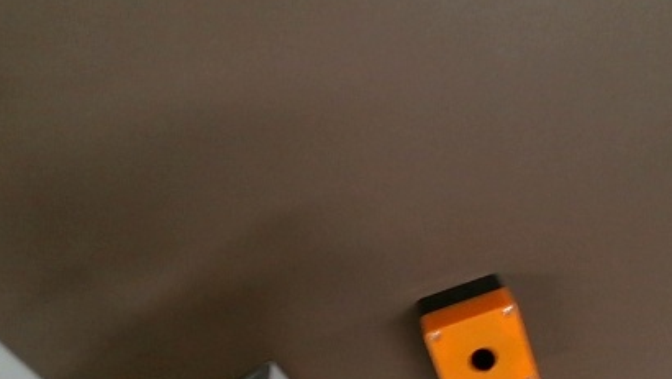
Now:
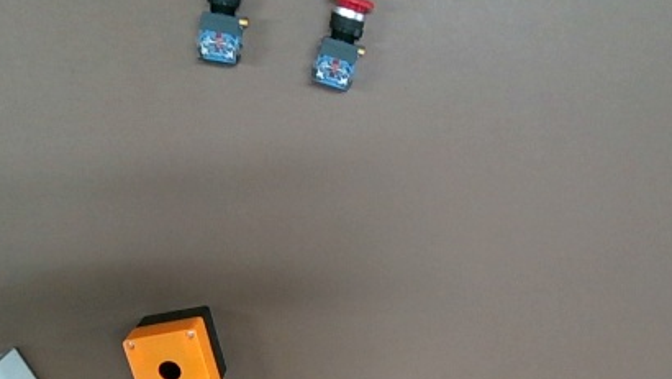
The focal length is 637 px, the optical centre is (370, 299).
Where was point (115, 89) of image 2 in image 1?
[374, 20]
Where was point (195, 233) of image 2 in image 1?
[481, 188]
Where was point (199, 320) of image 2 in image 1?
[504, 293]
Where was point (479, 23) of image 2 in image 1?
out of view
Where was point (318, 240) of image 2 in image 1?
[633, 169]
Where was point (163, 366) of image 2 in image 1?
[475, 356]
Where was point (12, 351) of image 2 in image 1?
[273, 369]
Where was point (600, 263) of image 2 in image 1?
out of view
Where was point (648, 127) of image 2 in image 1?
out of view
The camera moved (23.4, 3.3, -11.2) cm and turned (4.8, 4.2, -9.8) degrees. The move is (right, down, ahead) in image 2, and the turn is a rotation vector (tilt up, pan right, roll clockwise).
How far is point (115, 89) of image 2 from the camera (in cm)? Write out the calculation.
Same point in image 1: (374, 20)
Lens distortion: small
Without the rotation = (374, 20) rotated by (-4.8, -4.2, 9.8) degrees = (370, 82)
Shift in x = 370 - 115 = 255 px
Pixels from centre = 370 - 370 = 0 px
Depth = (focal length · move right - pixels from centre · move ahead) / shift = (637 · 23.4 - 0 · (-11.2)) / 255 = (14905.8 - 0) / 255 = 14905.8 / 255 = 58.5 cm
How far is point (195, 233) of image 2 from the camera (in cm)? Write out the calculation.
Same point in image 1: (481, 188)
Lens distortion: small
Without the rotation = (481, 188) rotated by (-4.8, -4.2, 9.8) degrees = (445, 259)
Shift in x = 445 - 195 = 250 px
Pixels from centre = 445 - 370 = 75 px
Depth = (focal length · move right - pixels from centre · move ahead) / shift = (637 · 23.4 - 75 · (-11.2)) / 250 = (14905.8 - (-840)) / 250 = 15745.8 / 250 = 63.0 cm
